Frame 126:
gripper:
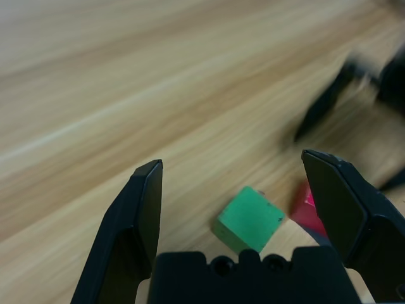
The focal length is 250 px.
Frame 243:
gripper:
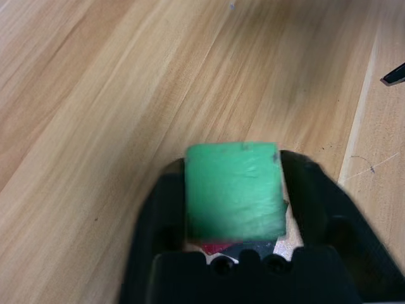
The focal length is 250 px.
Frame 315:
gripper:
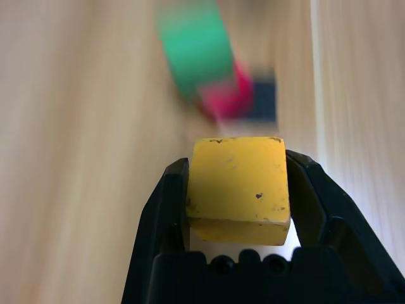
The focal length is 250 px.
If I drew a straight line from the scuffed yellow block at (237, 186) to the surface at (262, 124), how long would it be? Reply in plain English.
Straight-line distance, the scuffed yellow block at (237, 186) to the surface at (262, 124): 127 mm.
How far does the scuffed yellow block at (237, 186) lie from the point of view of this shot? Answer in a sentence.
The distance between the lens and the scuffed yellow block at (237, 186) is 100 mm.
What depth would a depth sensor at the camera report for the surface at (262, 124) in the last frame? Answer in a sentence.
Measured from the camera, the surface at (262, 124) in the last frame is 216 mm away.
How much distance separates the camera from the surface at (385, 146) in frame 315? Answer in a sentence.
Measured from the camera, the surface at (385, 146) in frame 315 is 195 mm away.
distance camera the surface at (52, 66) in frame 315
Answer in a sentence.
The distance between the camera and the surface at (52, 66) in frame 315 comes out to 271 mm.
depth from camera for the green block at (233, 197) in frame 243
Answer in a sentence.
The image puts the green block at (233, 197) in frame 243 at a depth of 99 mm.
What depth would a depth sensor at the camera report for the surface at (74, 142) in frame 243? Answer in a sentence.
Relative to the camera, the surface at (74, 142) in frame 243 sits at a depth of 177 mm.
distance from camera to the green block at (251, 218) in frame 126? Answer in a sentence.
The distance between the lens and the green block at (251, 218) in frame 126 is 195 mm.
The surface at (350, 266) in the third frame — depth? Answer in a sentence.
Looking through the camera, the surface at (350, 266) in the third frame is about 75 mm away.
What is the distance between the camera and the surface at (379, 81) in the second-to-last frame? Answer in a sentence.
In camera coordinates, the surface at (379, 81) in the second-to-last frame has a depth of 226 mm.
